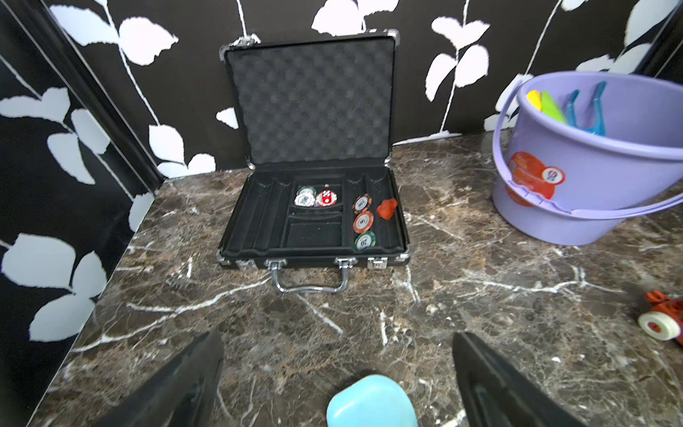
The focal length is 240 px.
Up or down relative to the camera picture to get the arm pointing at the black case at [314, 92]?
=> Looks like up.
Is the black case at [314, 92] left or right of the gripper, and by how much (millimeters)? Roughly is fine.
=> About 38 mm to the left.
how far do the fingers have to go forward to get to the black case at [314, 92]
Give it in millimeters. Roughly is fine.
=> 414 mm more.
